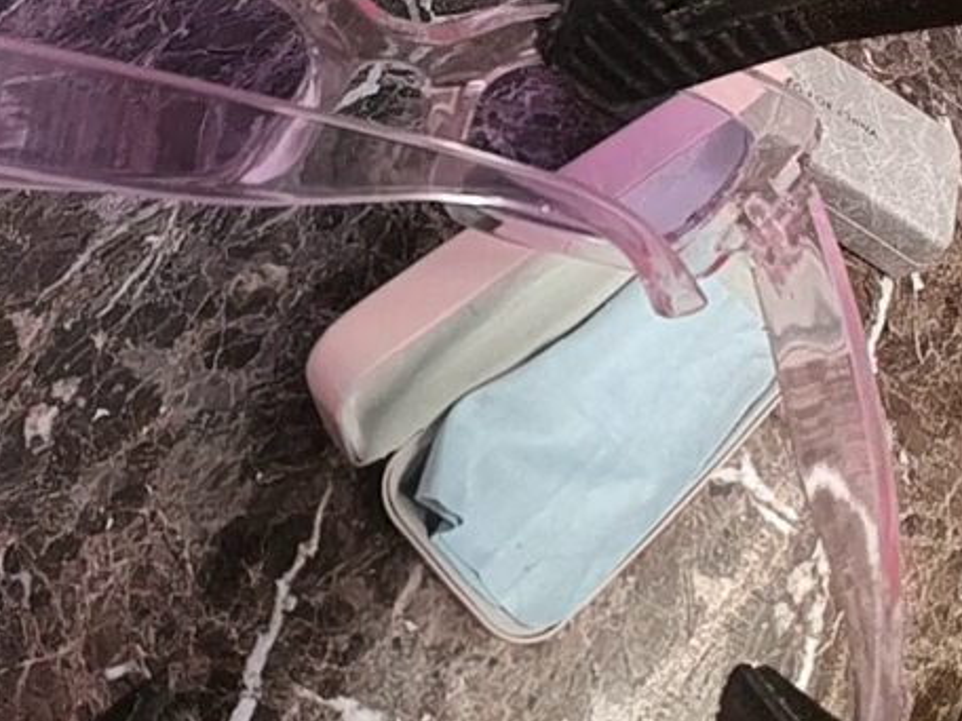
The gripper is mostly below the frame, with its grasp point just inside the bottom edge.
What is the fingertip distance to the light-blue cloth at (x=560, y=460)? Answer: I estimate 12.6 centimetres.
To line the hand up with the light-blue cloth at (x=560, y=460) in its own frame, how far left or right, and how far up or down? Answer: You'd move 3.2 centimetres right and 3.4 centimetres down.
